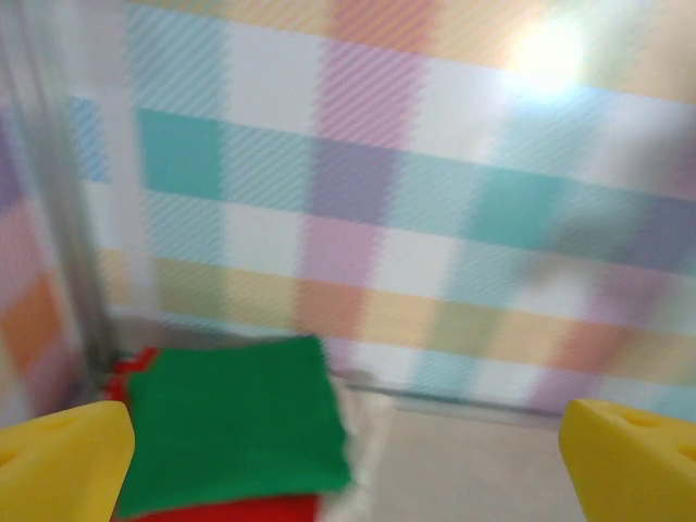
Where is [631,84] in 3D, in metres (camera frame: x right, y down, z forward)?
(0.260, -0.160, 0.379)

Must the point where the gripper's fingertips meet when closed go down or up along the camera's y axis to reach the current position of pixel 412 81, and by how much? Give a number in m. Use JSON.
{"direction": "up", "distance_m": 0.200}

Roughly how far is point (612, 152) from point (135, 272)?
21.46 inches

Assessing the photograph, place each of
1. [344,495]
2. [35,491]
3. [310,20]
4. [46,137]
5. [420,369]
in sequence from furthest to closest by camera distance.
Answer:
[420,369], [344,495], [46,137], [310,20], [35,491]

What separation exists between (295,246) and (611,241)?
355mm

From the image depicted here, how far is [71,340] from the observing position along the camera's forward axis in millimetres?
538

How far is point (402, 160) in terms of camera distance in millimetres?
429

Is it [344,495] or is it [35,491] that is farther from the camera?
[344,495]

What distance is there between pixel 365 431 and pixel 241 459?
16.8 centimetres

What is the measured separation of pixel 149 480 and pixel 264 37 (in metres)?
0.416

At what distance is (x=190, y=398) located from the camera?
463 millimetres

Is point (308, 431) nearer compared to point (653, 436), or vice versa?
point (653, 436)

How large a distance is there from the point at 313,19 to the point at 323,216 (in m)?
0.191

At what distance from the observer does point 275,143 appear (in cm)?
42.4

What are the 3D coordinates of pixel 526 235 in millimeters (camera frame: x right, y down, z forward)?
(205, -30, 471)

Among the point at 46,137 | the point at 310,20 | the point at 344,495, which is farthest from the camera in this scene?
the point at 344,495

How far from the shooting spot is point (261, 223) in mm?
477

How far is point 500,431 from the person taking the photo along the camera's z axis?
0.571 meters

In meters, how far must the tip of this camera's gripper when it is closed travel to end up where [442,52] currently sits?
0.365

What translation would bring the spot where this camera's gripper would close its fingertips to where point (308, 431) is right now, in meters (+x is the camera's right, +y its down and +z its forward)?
(-0.036, 0.142, 0.355)

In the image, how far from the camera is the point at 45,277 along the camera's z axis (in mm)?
466

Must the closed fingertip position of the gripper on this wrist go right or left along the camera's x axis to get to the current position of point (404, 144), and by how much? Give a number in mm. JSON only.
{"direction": "right", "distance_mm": 60}

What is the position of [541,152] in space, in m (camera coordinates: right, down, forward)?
(0.197, -0.108, 0.418)

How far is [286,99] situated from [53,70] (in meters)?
0.212

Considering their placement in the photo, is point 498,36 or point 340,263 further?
point 340,263

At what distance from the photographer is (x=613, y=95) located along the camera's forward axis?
385mm

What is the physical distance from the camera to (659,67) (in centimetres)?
37.1
